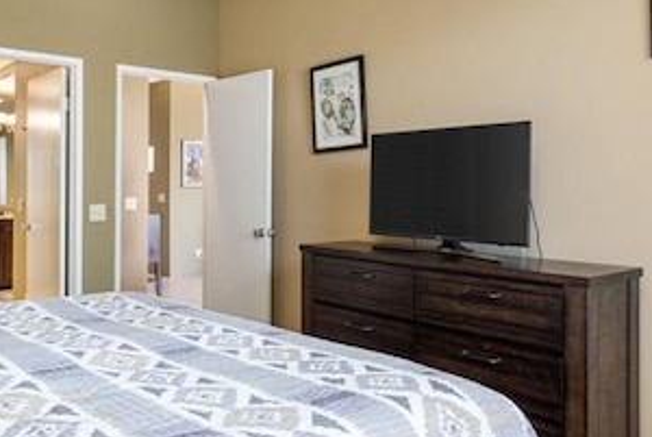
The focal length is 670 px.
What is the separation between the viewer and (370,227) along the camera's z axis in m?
3.66

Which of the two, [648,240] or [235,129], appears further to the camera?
[235,129]

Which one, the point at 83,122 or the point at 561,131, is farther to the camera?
the point at 83,122

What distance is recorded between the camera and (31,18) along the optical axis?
399 cm

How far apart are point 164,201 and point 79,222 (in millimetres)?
4350

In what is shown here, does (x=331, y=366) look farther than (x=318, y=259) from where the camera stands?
No

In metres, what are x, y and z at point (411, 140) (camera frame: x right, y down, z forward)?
(0.43, -0.41, 3.45)

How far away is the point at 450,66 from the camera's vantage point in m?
3.60

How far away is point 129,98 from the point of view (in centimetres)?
635

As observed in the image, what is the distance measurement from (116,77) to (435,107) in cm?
219

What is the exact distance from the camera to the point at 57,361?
1.76m

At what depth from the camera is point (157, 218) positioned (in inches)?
326

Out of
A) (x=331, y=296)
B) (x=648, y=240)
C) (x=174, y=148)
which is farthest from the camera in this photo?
(x=174, y=148)

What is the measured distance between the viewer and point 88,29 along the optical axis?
14.0 ft

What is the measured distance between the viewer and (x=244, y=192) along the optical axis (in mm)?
4551

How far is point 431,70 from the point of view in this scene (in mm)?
3697

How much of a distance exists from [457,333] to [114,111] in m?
2.76

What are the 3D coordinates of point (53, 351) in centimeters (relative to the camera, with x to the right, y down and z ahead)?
(-78, 37, 186)

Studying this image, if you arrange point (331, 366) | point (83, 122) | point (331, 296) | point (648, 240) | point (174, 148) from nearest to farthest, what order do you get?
point (331, 366) → point (648, 240) → point (331, 296) → point (83, 122) → point (174, 148)

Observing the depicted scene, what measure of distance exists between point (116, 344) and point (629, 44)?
2.43 metres

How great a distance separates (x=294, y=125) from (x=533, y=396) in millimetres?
2435

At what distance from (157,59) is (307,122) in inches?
47.7

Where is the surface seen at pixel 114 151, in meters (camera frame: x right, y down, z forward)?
(-1.45, -0.46, 4.45)
